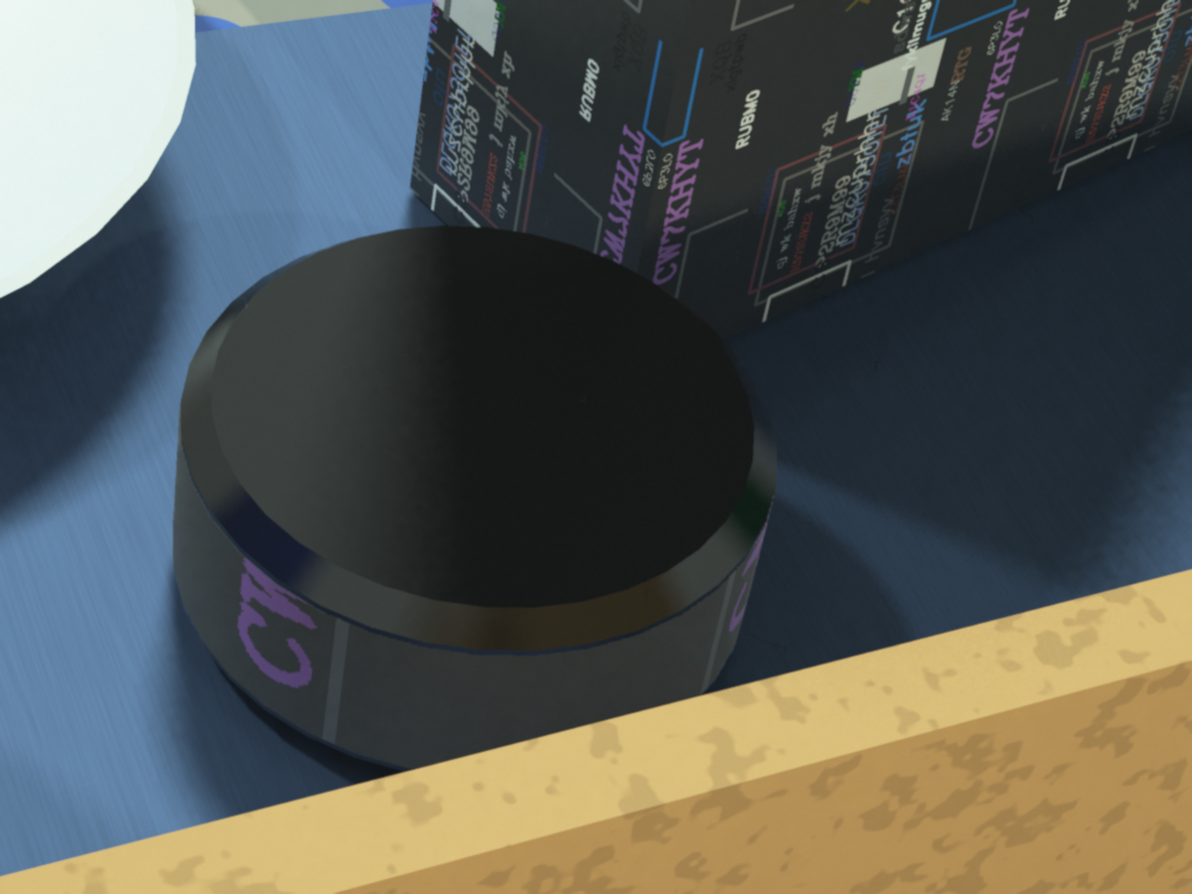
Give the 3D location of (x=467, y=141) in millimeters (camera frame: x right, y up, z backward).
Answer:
(-21, 49, -496)

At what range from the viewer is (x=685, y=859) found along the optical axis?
216 millimetres

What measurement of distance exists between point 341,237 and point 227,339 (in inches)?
2.96

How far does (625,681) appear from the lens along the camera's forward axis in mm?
417

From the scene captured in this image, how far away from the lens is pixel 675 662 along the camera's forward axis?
423 millimetres

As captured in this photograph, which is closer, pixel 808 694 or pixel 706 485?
pixel 808 694

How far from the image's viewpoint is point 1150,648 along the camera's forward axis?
227 mm

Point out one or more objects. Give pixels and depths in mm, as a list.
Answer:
- can (466, 493): 419 mm

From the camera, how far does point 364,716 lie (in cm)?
41.6

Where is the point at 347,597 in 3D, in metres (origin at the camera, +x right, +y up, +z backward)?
(-0.033, -0.020, -0.405)

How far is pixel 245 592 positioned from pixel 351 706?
0.069 feet

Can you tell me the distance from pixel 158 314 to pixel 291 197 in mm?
37

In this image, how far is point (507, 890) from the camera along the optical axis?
0.687 feet

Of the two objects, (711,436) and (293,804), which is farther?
(711,436)

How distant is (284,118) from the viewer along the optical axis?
0.526 meters

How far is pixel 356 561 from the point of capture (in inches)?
16.01

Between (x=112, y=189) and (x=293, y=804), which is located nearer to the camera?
(x=293, y=804)
